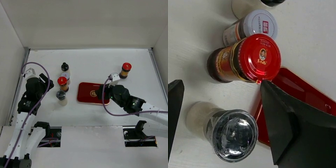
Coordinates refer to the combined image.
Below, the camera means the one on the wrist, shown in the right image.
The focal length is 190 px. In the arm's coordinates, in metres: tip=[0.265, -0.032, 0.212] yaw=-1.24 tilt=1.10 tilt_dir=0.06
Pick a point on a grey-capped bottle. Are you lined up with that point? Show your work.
Grey-capped bottle: pixel (230, 133)
Spot straight below the gripper: (169, 89)
Gap right in the picture: about 0.047 m
Gap up in the picture: about -0.054 m
Picture right, in the arm's axes = (cos(yaw), sin(yaw)) = (cos(-1.24), sin(-1.24)) = (0.325, -0.946)
Picture up, in the arm's axes = (-sin(yaw), cos(yaw)) = (0.946, 0.325)
Move = gap right * picture right + gap up * picture up = 0.047 * (0.325, -0.946) + (-0.054) * (0.946, 0.325) = (-0.036, -0.062) m
Goal = tip + move = (0.265, -0.032) + (-0.036, -0.062) = (0.229, -0.094) m
Distance to move = sqrt((-0.036)^2 + (-0.062)^2) = 0.072 m
Lined up (within 0.02 m)? 0.072 >= 0.02, so no
